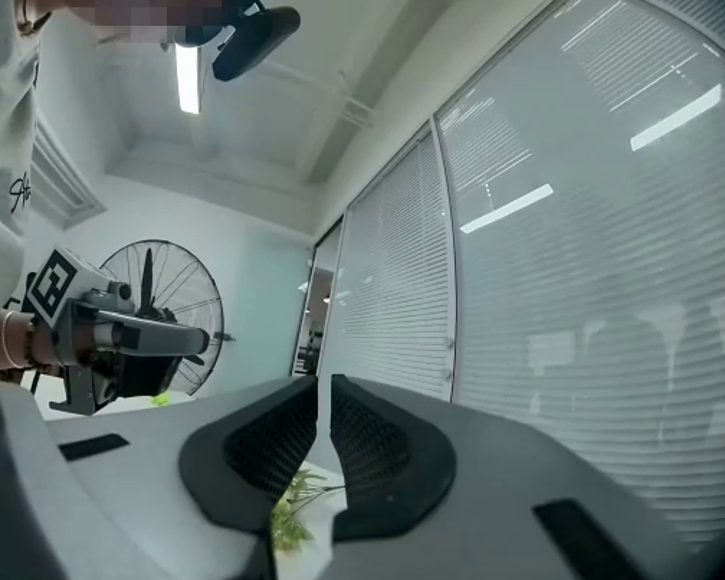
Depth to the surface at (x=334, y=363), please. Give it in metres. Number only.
1.42
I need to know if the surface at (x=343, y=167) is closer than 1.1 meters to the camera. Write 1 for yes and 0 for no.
0
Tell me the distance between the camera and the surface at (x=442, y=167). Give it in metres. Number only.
0.92
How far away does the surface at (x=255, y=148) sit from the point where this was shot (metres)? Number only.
2.39
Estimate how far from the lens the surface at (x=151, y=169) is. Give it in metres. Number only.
1.74
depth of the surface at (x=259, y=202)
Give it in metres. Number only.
2.49
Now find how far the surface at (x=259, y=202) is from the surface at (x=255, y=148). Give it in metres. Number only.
0.82
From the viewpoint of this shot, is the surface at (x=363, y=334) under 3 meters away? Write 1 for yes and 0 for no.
1
